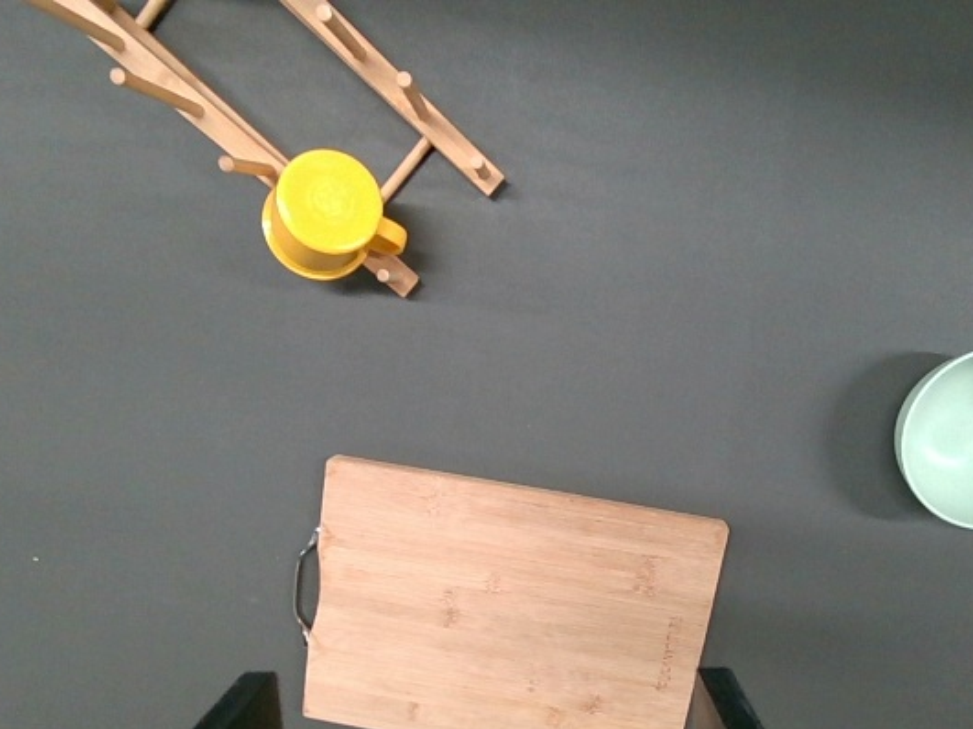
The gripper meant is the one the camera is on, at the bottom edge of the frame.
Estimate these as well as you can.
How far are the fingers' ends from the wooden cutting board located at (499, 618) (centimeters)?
44.2
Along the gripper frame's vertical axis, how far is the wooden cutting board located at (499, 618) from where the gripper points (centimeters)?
12.0 down
